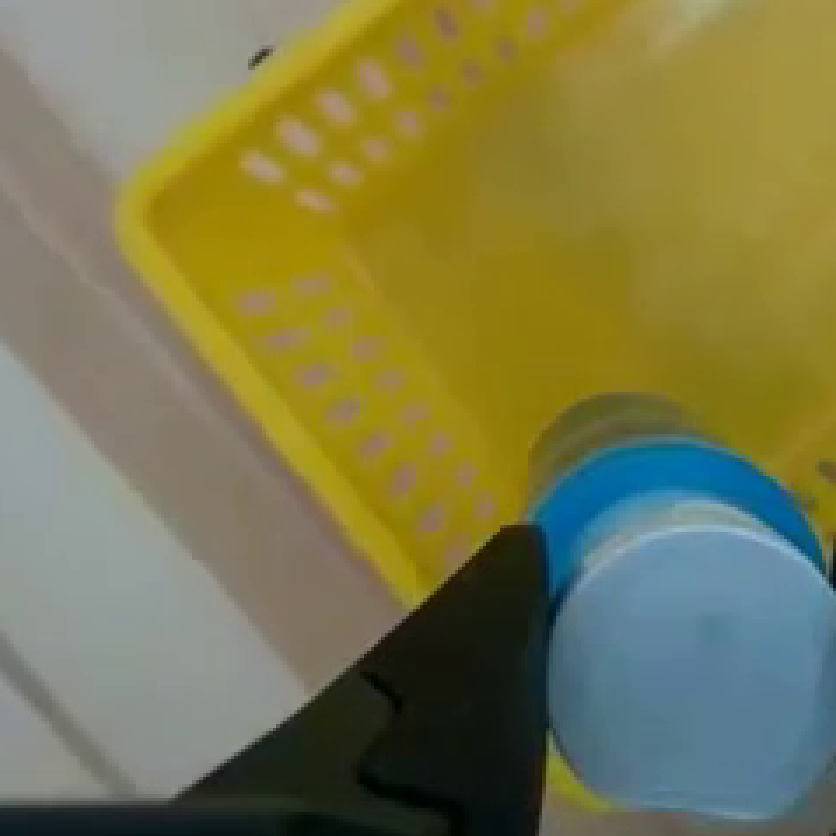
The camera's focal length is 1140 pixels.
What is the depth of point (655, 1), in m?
0.208
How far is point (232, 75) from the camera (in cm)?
20.9
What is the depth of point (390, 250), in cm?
20.9
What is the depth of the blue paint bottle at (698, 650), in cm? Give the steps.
Actual size ~ 3.6 cm
Opposite edges: (682, 432), (711, 812)
Size in pixels = sqrt((711 - 682)**2 + (812 - 432)**2) = 381 px
Distance = focal length * actual size / size in pixels = 1140 * 3.6 / 381 = 10.8 cm
